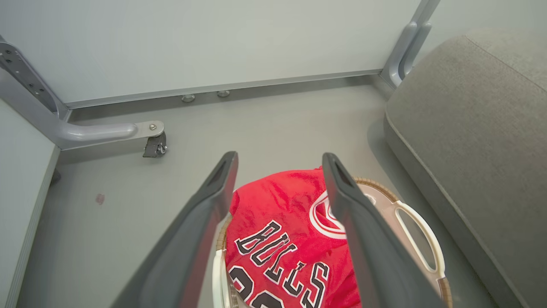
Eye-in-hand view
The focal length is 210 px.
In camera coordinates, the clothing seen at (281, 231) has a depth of 11.4 in.
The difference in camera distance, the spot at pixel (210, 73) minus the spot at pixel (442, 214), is 4.8 in.
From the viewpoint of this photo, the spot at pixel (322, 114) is 26.1 in away.
